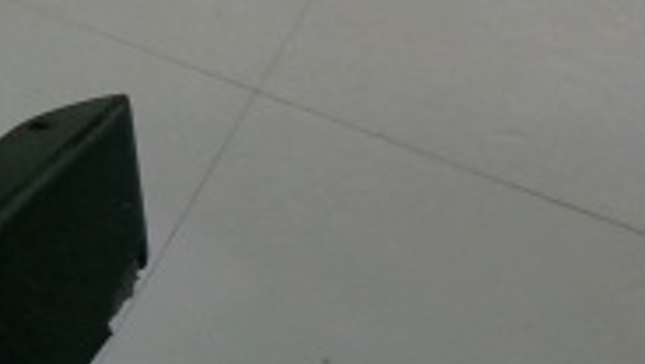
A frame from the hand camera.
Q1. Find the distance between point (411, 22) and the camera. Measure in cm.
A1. 22.0

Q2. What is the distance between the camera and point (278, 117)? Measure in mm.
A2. 216

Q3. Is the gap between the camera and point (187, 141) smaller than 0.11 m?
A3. no

